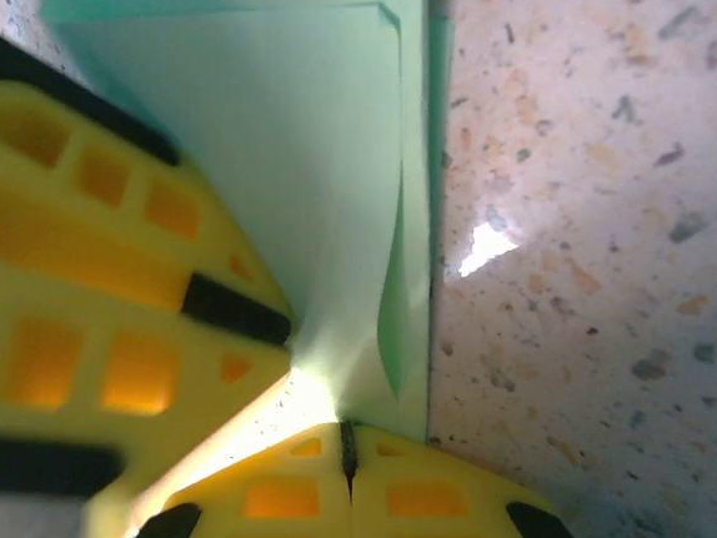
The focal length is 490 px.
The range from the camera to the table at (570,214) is 54 mm.
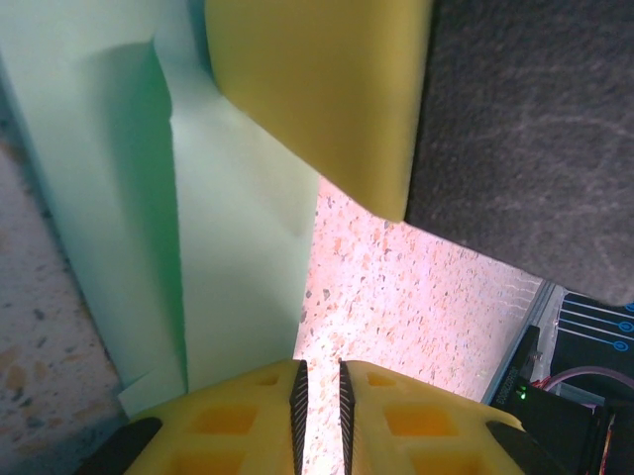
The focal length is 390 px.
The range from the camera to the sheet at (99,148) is 55 mm.
